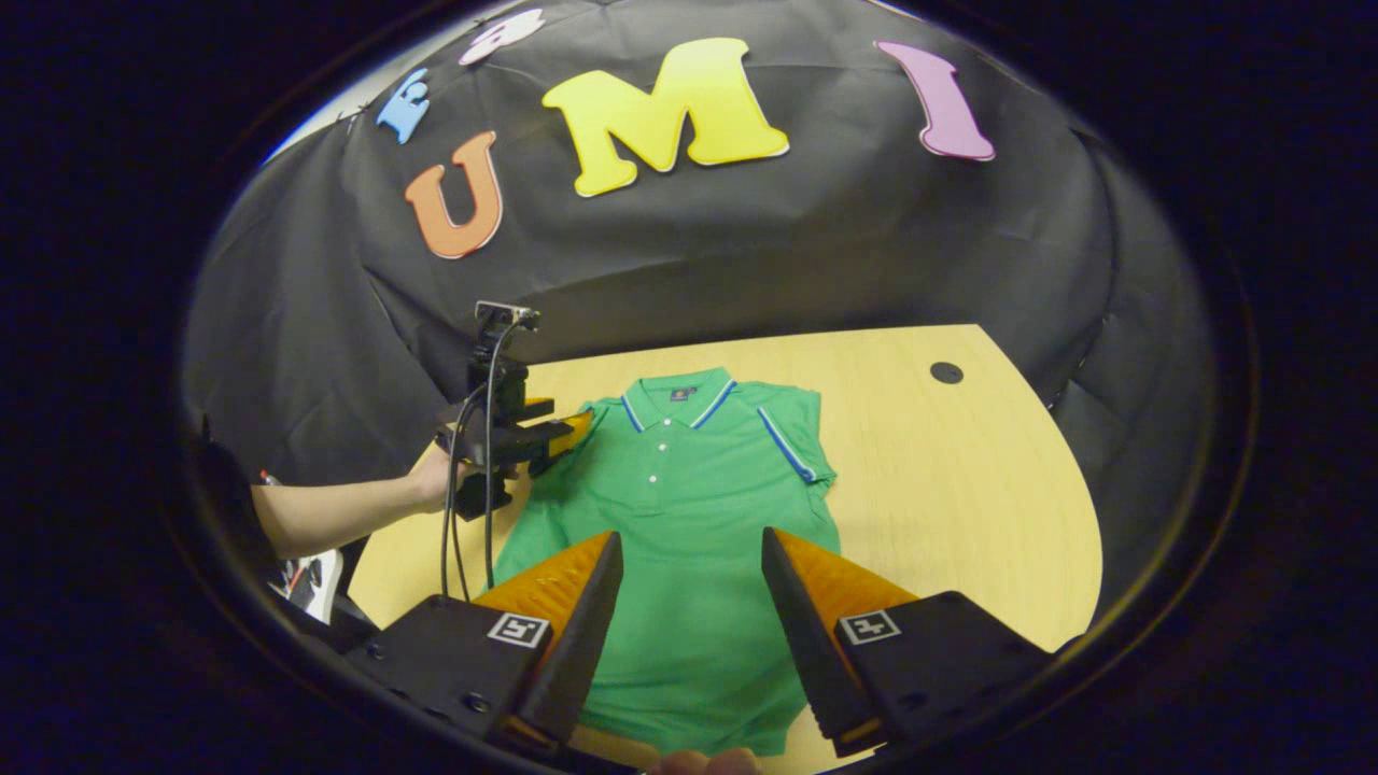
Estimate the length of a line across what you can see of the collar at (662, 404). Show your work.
Physical size ≈ 15.4 cm
Endpoints: (626, 410), (727, 394)
Apparent size = √((727 − 626)² + (410 − 394)²) = 102 px
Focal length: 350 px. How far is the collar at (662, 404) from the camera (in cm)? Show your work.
Distance from the camera = focal length × physical size ÷ apparent size = 350 × 15.4 ÷ 102 = 52.8 cm
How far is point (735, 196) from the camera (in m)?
0.43
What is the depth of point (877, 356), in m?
0.49
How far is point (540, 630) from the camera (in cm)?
6.5
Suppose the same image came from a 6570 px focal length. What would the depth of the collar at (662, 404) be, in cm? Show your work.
Distance from the camera = focal length × physical size ÷ apparent size = 6570 × 15.4 ÷ 102 = 991.9 cm
